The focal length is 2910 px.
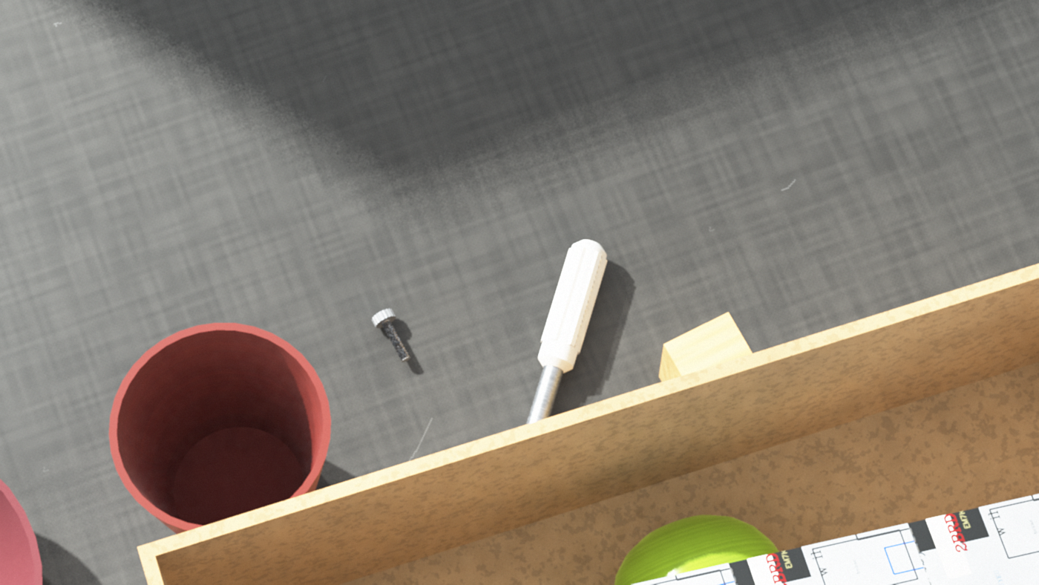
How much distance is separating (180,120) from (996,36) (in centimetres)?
35.7

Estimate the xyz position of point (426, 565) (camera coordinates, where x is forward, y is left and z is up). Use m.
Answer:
(1.184, 0.038, -0.111)

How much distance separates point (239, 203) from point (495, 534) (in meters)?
0.183

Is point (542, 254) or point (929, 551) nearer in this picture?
point (929, 551)

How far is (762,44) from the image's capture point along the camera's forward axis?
1269 mm

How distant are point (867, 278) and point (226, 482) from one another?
28.3 cm

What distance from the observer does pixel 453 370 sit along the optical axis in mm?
1216

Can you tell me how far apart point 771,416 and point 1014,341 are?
0.104 metres

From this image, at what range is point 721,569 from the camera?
3.560ft

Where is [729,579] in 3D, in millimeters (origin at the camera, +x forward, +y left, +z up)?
(1083, -78, -107)

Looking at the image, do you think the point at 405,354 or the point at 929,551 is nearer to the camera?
the point at 929,551

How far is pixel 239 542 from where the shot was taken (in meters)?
1.082

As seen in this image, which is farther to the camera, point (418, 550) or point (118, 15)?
point (118, 15)

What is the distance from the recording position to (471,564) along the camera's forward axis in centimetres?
118.4

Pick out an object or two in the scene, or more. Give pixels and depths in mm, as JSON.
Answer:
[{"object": "screwdriver", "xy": [568, 321], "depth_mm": 1207}, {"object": "bolt", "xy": [386, 323], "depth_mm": 1217}]

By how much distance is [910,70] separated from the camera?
1.265 meters

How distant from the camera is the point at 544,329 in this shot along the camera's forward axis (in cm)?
122.3

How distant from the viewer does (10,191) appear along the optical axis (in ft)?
4.080
